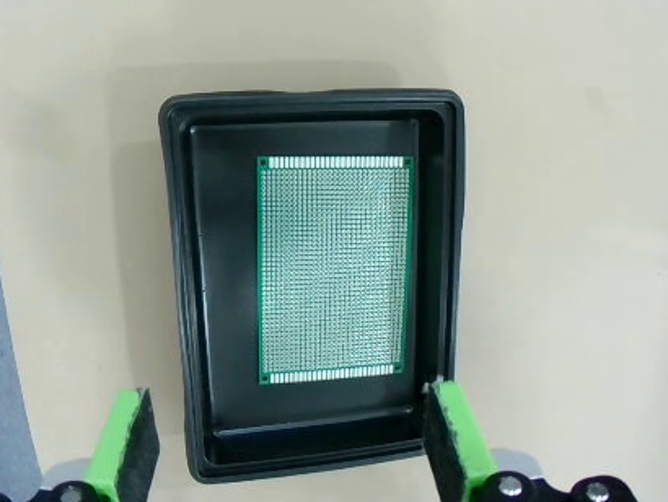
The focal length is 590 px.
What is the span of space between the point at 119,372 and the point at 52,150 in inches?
4.70

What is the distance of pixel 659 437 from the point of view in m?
0.40

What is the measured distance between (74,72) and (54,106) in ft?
0.06

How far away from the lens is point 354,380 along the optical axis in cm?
31.6

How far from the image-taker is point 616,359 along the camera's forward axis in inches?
14.48

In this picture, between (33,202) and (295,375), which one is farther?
(295,375)

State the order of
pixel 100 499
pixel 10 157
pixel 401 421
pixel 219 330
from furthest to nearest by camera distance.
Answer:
pixel 401 421 → pixel 219 330 → pixel 10 157 → pixel 100 499

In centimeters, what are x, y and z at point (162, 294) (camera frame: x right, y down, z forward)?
(-8.6, 2.2, 28.5)

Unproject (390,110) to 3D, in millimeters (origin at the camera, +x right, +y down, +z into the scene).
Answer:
(26, -64, 264)

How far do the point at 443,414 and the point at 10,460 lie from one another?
1390 mm

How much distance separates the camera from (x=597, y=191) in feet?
1.09

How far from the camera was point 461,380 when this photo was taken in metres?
0.34

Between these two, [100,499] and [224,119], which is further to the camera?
[224,119]

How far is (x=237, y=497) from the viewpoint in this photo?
0.33 meters

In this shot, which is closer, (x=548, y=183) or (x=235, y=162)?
(x=235, y=162)

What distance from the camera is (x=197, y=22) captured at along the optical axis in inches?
10.10

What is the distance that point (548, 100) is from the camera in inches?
12.15

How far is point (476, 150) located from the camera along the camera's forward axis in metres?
0.31

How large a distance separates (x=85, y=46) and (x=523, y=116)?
0.757ft

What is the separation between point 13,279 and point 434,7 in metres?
0.26

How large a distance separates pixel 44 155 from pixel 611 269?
13.17 inches

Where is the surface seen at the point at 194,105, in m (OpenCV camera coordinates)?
(-0.058, -0.061, 0.235)

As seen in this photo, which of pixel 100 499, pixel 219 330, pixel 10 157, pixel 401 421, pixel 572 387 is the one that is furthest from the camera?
pixel 572 387
